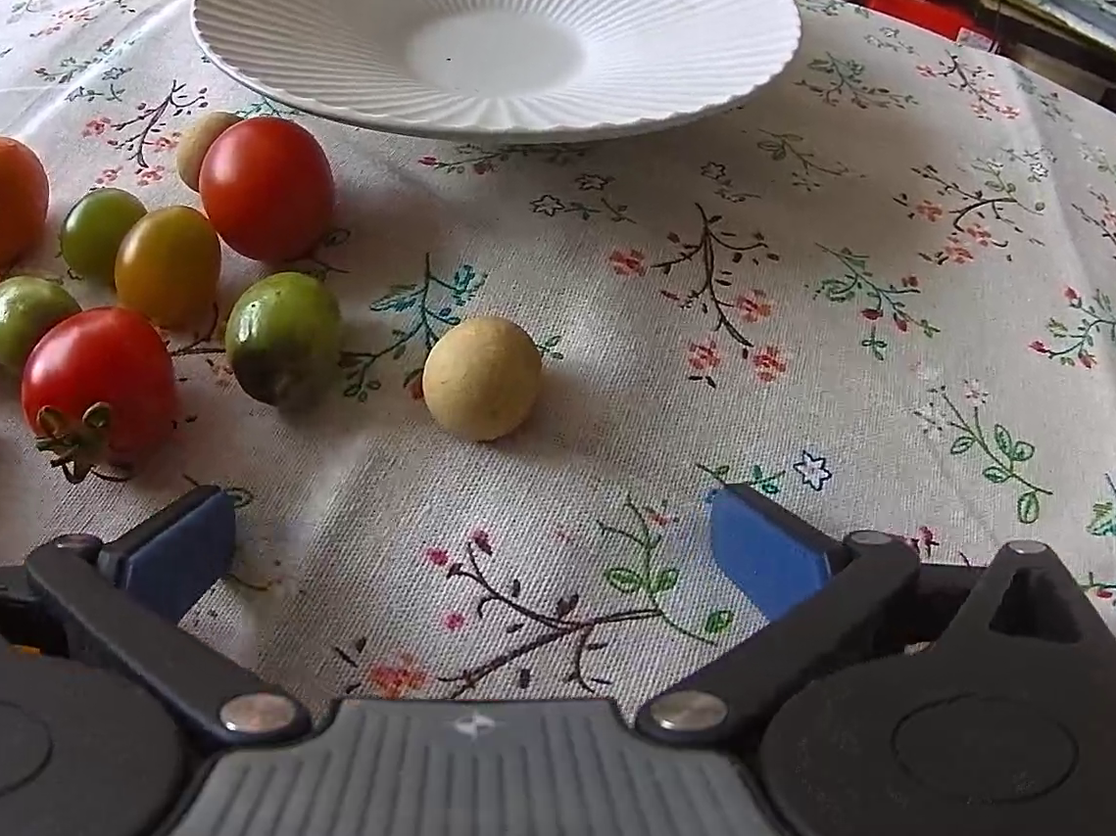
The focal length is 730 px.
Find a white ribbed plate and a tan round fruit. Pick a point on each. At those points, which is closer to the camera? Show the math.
White ribbed plate: pixel (436, 12), depth ≈ 26.8 cm
Tan round fruit: pixel (485, 365), depth ≈ 14.6 cm
Comparison: 14.6 < 26.8
Closer to the camera: tan round fruit
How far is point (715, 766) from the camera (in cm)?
4.8
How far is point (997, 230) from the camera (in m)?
0.199
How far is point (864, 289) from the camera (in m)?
0.182
